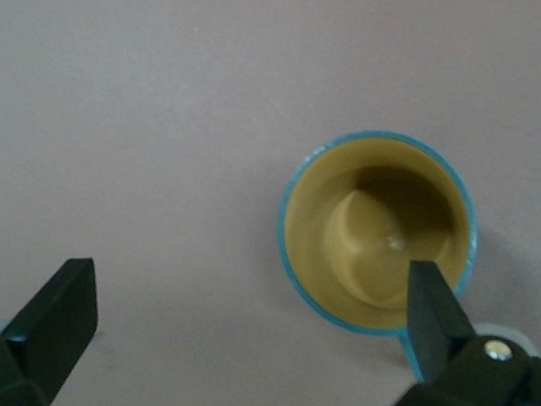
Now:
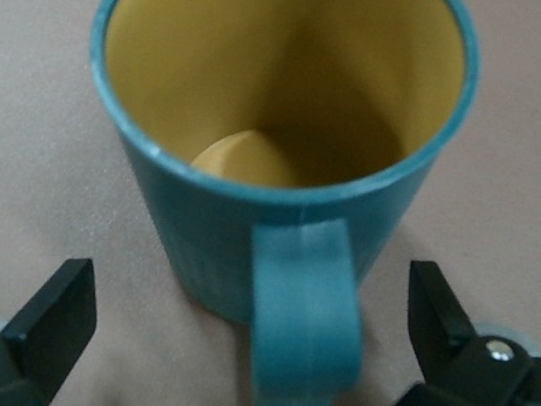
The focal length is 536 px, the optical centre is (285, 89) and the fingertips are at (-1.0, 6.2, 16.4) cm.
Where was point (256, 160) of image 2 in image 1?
[367, 213]
